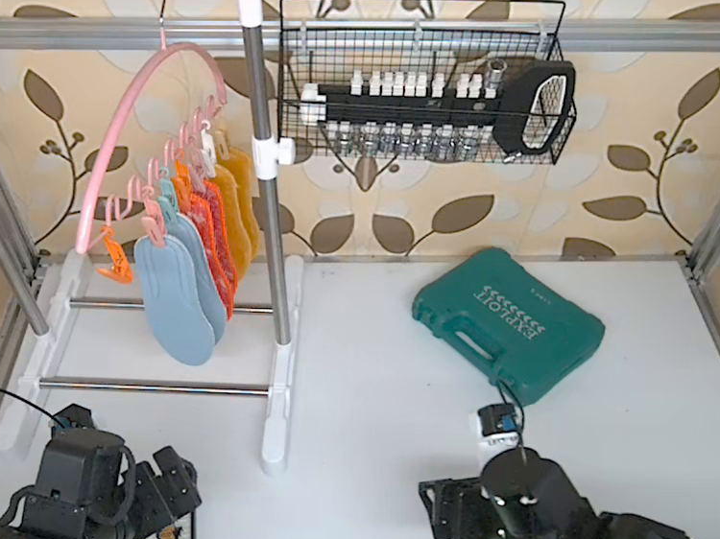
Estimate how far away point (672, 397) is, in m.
1.05
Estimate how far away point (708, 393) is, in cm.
105.1
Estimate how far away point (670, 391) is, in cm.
105.4
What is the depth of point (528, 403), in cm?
102.6
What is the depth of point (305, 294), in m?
1.19
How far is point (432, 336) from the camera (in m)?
1.12
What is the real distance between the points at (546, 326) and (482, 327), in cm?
9.6
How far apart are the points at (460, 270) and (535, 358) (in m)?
0.20
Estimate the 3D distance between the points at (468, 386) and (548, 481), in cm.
48.3
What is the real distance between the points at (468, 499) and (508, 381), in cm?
34.3
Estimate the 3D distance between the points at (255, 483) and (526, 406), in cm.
40.8
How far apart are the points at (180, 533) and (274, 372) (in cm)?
26.6
